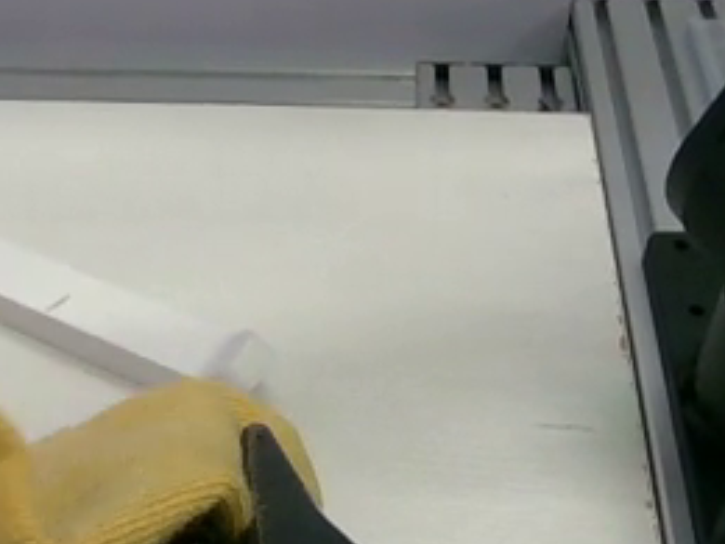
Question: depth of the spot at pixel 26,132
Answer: around 57.4 cm

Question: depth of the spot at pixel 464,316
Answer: around 48.2 cm

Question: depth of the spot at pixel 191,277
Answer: around 49.6 cm

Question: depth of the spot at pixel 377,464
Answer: around 42.3 cm

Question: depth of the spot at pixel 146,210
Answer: around 53.0 cm

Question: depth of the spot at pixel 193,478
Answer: around 11.4 cm

